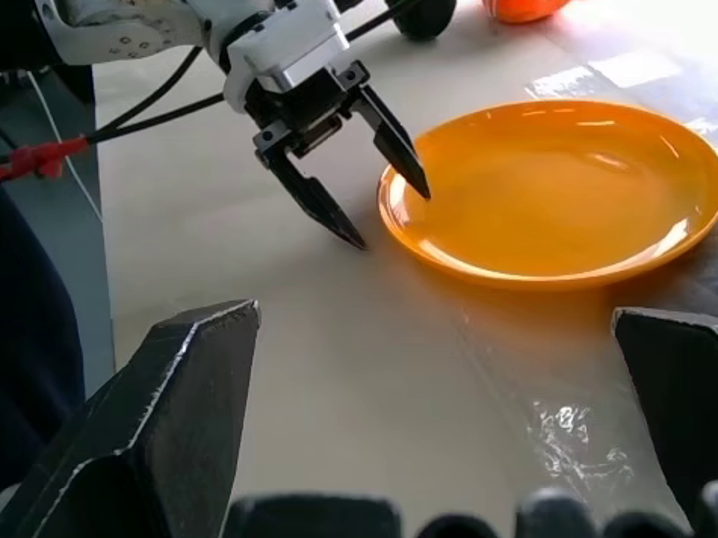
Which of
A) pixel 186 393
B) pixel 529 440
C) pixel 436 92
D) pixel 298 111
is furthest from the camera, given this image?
pixel 436 92

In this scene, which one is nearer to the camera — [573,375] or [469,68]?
[573,375]

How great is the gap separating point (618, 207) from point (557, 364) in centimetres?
12.0

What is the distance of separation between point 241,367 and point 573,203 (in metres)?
0.287

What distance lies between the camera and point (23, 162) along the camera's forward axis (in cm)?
37.6

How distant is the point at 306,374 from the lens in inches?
10.95

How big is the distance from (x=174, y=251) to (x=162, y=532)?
1.078 feet

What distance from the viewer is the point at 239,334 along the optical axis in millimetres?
94

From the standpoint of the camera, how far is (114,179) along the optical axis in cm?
46.1

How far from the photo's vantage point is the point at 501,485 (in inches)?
8.57

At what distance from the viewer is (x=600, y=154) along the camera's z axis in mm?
365

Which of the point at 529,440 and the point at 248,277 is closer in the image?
the point at 529,440

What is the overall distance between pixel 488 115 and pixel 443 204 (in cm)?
7.9

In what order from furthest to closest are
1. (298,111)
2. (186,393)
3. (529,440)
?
(298,111), (529,440), (186,393)

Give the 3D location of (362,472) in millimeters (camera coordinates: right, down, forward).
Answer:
(1, 81, 233)

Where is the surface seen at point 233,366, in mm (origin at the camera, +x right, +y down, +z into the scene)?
(-19, 15, 90)

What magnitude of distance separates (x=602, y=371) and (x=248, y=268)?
20.1 cm

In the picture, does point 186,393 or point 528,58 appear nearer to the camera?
point 186,393

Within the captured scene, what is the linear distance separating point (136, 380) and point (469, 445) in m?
0.187

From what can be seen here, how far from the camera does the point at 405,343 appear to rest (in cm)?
28.0

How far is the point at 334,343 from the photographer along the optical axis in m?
0.289

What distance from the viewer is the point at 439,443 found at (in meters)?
0.236

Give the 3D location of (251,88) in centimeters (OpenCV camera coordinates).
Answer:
(-5.6, -9.5, 32.1)
